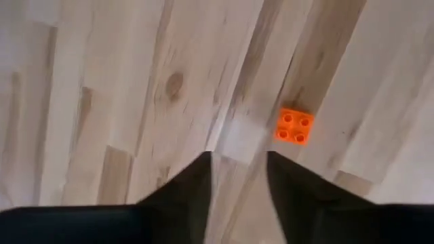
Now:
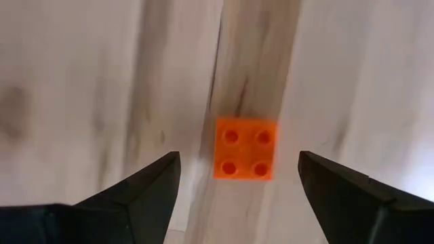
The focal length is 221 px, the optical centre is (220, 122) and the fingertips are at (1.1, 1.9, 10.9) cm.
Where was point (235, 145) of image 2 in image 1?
[289, 123]
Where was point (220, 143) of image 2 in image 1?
[280, 120]
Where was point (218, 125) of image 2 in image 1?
[281, 111]
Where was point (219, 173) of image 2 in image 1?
[277, 136]
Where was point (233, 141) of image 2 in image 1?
[288, 121]
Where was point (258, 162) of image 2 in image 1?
[299, 134]
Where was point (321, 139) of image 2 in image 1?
[340, 130]
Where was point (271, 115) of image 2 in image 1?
[312, 111]
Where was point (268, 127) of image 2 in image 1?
[308, 117]
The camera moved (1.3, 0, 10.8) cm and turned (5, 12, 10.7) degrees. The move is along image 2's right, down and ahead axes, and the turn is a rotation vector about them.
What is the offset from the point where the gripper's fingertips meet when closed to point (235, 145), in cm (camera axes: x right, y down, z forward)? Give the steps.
Match in image 1: (289, 123)
Lens distortion: small
Corrected for the turn = (289, 123) rotated by (-5, -12, -10.7) degrees = (242, 134)
Shift in y = 134 - 145 = -11 px
Pixels from centre = 134 - 122 = 12 px
Depth = (focal length * move down - pixels from centre * move ahead) / shift = (221 * 0 - 12 * 10.8) / (-11) = (0 - 129.6) / (-11) = -129.6 / (-11) = 11.8 cm
Right of the camera = (x - centre x) * depth / focal length = (235 - 220) * 11.8 / 221 = 0.8 cm
Down from the camera = (y - centre y) * depth / focal length = (145 - 122) * 11.8 / 221 = 1.2 cm
Offset = (right, down, depth) - fingertips = (0.8, 1.2, 11.8) - (1.1, 1.9, 10.9) = (-0.3, -0.7, 0.9) cm
Between the fingers? maybe
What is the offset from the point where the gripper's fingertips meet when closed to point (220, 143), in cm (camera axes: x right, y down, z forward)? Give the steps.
Match in image 1: (280, 120)
Lens distortion: small
Corrected for the turn = (280, 120) rotated by (-5, -12, -10.7) degrees = (233, 132)
Shift in x = 233 - 220 = 13 px
Pixels from centre = 233 - 220 = 13 px
Depth = (focal length * move right - pixels from centre * move ahead) / shift = (221 * 1.3 - 13 * 10.8) / 13 = (287.3 - 140.4) / 13 = 146.9 / 13 = 11.3 cm
Right of the camera = (x - centre x) * depth / focal length = (220 - 220) * 11.3 / 221 = 0.0 cm
Down from the camera = (y - centre y) * depth / focal length = (143 - 122) * 11.3 / 221 = 1.1 cm
Offset = (right, down, depth) - fingertips = (0.0, 1.1, 11.3) - (1.1, 1.9, 10.9) = (-1.1, -0.8, 0.4) cm
Between the fingers? maybe
